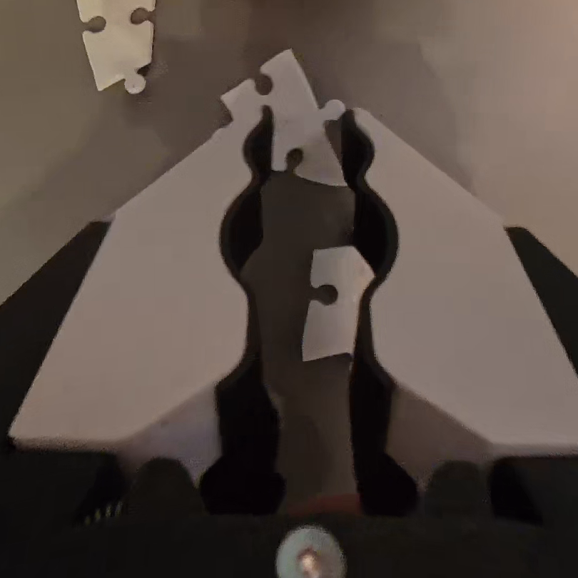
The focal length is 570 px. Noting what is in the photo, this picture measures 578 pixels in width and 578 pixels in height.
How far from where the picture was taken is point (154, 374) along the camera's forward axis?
74mm

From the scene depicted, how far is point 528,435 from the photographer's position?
0.068 m

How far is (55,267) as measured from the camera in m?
0.088

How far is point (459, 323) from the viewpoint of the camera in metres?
0.080

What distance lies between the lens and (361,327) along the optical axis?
0.081 metres

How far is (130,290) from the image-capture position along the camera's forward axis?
0.084 metres

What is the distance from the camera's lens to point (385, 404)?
0.075m

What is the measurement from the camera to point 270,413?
6.22 inches

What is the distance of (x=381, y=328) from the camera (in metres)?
0.079
